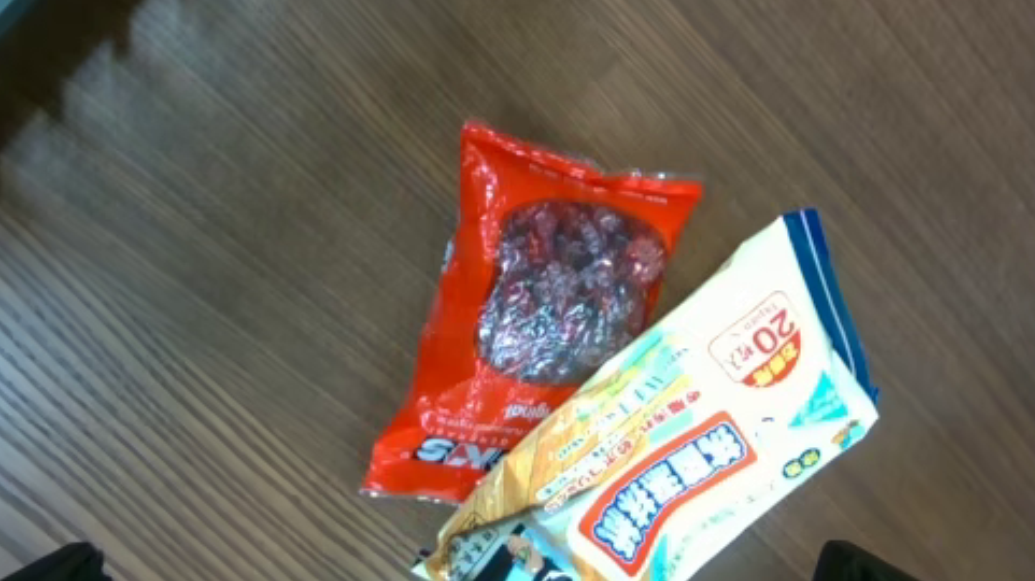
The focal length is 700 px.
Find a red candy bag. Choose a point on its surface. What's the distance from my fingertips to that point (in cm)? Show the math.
Where the fingertips would meet: pixel (455, 579), depth ≈ 9.5 cm
Red candy bag: pixel (569, 231), depth ≈ 27.6 cm
Ahead = object depth − fingertip depth = 27.6 − 9.5 = 18.1 cm
Right of the fingertips ≈ 4.3 cm
Down from the fingertips ≈ -7.4 cm
Straight-line distance = √(ahead² + right² + down²) = √(18.1² + 4.3² + (-7.4)²) = 20.0 cm
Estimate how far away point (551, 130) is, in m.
0.301
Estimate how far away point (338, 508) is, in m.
0.315
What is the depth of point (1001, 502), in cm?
38.4
